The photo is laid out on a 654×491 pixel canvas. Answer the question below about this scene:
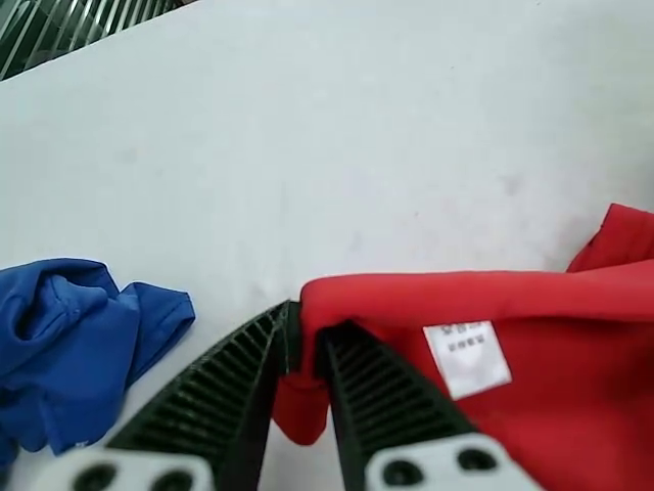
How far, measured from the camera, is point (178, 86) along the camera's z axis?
13.60 inches

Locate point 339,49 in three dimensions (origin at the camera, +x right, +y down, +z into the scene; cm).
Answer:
(0.8, -12.8, 30.3)

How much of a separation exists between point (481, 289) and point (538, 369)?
0.145 feet

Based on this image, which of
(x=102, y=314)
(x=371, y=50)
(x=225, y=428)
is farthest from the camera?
(x=371, y=50)

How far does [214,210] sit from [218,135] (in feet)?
0.20

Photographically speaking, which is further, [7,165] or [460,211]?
[7,165]

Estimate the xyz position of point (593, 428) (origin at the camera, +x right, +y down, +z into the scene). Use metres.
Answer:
(0.086, 0.059, 0.150)

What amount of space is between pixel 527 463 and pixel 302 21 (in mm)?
304

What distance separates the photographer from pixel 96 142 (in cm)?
34.6

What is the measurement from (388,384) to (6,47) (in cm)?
81.9

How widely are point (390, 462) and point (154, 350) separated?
0.611ft

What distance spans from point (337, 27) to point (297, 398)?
26.3 centimetres

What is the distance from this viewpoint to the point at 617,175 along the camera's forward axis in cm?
20.0

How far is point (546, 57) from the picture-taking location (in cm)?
24.3

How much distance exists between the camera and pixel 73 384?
0.651 feet

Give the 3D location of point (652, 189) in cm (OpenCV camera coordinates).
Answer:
(13.6, -2.3, 19.3)

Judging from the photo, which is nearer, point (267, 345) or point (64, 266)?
point (267, 345)

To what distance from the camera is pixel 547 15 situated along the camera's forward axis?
25.7 centimetres

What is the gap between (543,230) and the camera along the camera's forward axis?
20.0 centimetres

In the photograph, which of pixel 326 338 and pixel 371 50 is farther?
pixel 371 50

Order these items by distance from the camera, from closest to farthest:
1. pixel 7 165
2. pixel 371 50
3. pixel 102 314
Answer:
pixel 102 314 → pixel 371 50 → pixel 7 165

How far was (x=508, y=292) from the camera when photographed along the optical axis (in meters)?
0.13

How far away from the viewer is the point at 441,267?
207mm
